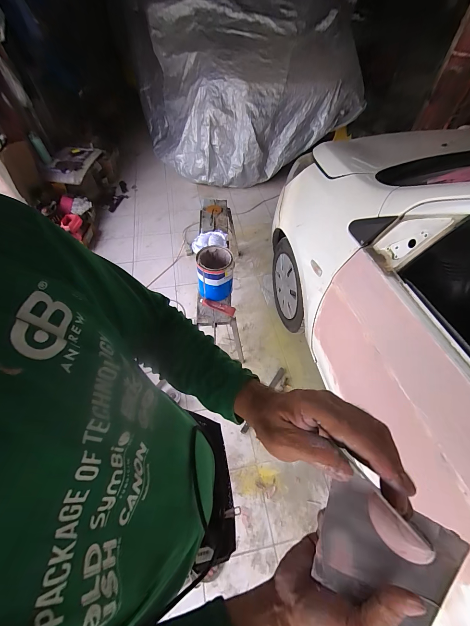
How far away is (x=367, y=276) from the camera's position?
34.03 inches

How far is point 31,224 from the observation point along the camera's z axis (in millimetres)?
218

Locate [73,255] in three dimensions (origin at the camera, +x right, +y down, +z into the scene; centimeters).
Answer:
(-14.8, -5.3, 24.9)

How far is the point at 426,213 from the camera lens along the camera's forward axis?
27.01 inches

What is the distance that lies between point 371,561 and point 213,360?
254 millimetres

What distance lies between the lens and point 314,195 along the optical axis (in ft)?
4.086

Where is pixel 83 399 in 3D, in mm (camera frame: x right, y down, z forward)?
(-123, 70, 220)

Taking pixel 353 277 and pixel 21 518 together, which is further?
pixel 353 277

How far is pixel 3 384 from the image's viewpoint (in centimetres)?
17.1

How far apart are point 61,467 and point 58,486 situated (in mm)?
12

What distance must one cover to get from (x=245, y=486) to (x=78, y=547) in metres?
1.252

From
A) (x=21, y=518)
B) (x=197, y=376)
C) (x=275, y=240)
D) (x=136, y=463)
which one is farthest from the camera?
(x=275, y=240)

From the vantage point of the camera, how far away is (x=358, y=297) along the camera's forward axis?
0.908m

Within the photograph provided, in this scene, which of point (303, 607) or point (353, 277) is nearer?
point (303, 607)

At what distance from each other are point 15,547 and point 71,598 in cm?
6.5

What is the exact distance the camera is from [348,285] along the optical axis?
0.953 metres

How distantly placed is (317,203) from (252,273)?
41.78 inches

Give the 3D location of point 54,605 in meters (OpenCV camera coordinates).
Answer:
(-0.118, 0.191, 0.177)

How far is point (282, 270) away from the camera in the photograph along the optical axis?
5.658ft

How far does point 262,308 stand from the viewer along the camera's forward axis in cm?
193.4

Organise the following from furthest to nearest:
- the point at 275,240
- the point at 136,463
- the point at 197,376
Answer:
the point at 275,240, the point at 197,376, the point at 136,463

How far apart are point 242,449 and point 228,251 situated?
976mm

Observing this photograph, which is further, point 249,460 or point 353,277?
point 249,460
